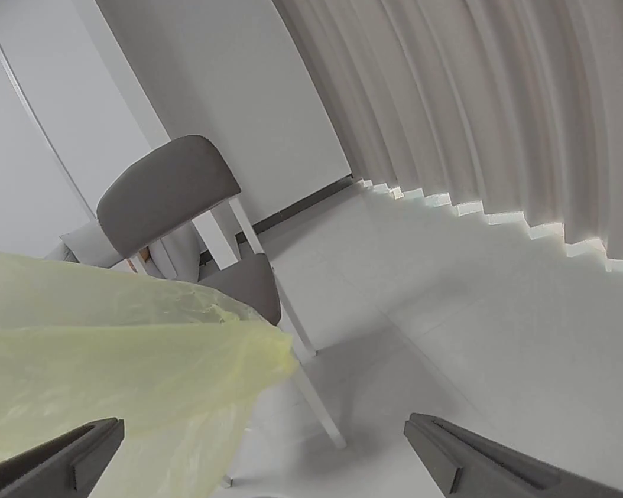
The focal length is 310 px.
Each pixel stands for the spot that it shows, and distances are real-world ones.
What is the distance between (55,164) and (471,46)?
2708 mm

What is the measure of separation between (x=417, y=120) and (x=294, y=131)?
111.1 cm

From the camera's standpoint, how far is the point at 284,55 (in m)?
2.138

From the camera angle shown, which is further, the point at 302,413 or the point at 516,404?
the point at 302,413

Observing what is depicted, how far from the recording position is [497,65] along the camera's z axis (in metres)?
0.868

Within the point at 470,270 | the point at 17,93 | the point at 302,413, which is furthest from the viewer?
the point at 17,93

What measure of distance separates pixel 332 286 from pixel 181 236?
962mm

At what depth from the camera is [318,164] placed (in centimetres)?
244.0

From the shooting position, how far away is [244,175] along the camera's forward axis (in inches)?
90.38

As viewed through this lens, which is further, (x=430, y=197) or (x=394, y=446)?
(x=430, y=197)

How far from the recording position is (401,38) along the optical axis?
3.834 ft

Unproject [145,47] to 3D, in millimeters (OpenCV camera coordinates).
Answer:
(-1160, -1522, 1832)

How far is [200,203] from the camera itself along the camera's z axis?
0.753 m

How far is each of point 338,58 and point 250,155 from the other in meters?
0.955

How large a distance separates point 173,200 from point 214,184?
115 mm

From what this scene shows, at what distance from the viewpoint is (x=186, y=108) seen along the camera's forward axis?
6.719 feet

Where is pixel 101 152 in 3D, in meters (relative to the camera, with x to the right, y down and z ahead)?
(-1.550, -0.759, 1.928)

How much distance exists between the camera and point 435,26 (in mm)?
985

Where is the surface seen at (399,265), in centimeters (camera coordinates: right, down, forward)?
(37.3, 6.7, 129.0)

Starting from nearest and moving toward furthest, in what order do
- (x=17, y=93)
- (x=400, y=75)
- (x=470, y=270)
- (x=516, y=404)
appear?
1. (x=516, y=404)
2. (x=470, y=270)
3. (x=400, y=75)
4. (x=17, y=93)

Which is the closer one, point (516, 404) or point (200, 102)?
point (516, 404)

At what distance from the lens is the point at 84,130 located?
1.847 metres

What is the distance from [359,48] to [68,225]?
95.22 inches
